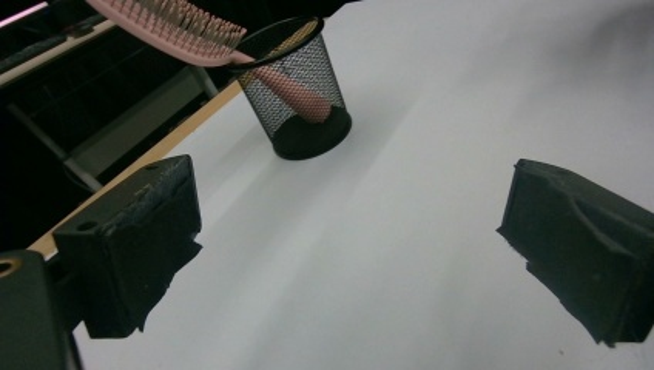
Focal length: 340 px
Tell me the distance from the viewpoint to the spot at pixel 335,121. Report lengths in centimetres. The depth is 30.3 centimetres.
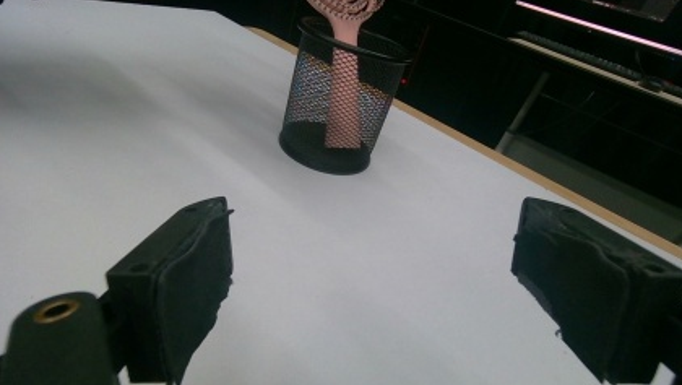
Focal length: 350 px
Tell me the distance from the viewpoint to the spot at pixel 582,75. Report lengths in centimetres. The depth is 93.0 centimetres.
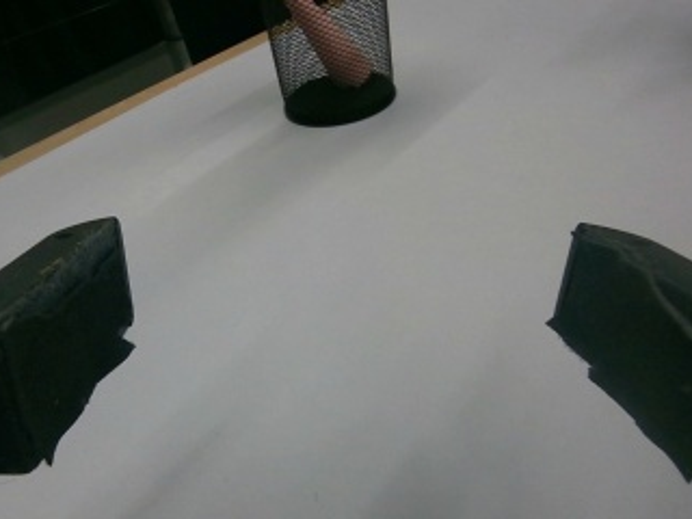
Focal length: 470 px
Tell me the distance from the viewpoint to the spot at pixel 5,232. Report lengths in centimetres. The depth is 28.2 centimetres.
